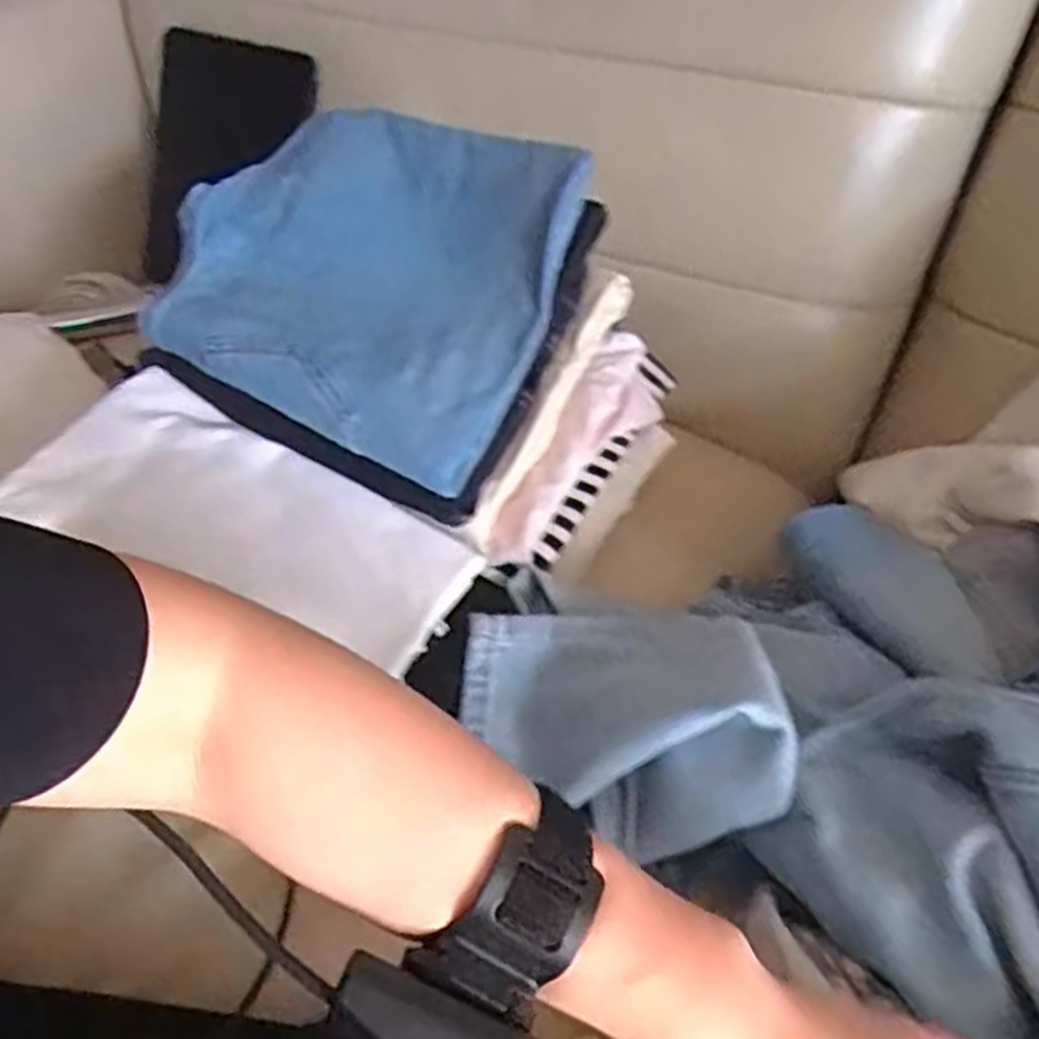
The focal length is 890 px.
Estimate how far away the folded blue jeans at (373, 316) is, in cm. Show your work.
Endpoints: (188, 192), (547, 363)
Real span: about 24.8 cm
Span in the image = sqrt((547 - 188)^2 + (363 - 192)^2) = 398 px
Distance from the camera = focal length * real span / span in the image = 890 * 24.8 / 398 = 55.5 cm
